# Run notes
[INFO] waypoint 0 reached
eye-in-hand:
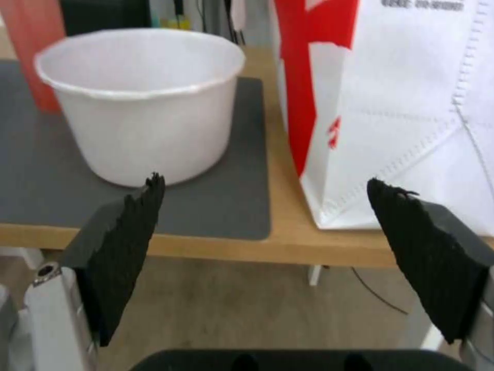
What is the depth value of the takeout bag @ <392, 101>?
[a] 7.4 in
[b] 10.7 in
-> [a] 7.4 in
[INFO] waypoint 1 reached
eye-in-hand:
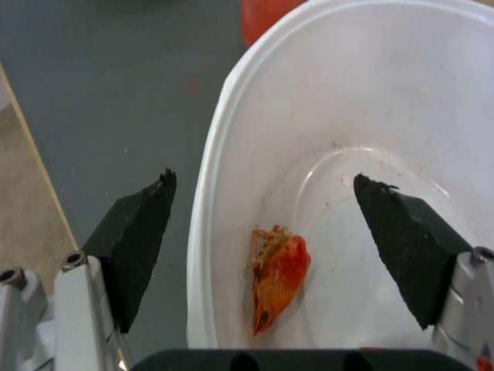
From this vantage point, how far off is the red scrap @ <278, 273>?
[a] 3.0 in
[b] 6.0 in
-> [b] 6.0 in
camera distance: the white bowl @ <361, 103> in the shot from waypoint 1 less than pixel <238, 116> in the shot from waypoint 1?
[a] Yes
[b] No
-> [b] No
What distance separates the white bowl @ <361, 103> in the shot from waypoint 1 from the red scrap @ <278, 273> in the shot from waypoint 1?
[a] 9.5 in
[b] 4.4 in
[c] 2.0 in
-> [b] 4.4 in
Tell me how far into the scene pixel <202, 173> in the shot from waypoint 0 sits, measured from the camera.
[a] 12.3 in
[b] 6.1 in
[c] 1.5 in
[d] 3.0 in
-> [a] 12.3 in
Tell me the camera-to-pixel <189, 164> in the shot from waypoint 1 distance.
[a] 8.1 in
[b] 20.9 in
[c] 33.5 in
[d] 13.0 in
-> [a] 8.1 in
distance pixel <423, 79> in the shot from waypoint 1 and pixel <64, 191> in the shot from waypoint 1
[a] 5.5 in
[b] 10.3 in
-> [b] 10.3 in
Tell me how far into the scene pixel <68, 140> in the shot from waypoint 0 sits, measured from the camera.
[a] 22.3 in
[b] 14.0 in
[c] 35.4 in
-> [b] 14.0 in
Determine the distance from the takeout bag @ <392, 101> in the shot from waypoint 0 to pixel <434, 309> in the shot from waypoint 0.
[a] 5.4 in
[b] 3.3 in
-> [a] 5.4 in
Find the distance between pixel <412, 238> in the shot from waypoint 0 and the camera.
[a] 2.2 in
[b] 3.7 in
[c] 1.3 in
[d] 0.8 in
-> [b] 3.7 in
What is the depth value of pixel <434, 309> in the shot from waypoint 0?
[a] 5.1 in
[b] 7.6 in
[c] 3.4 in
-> [c] 3.4 in
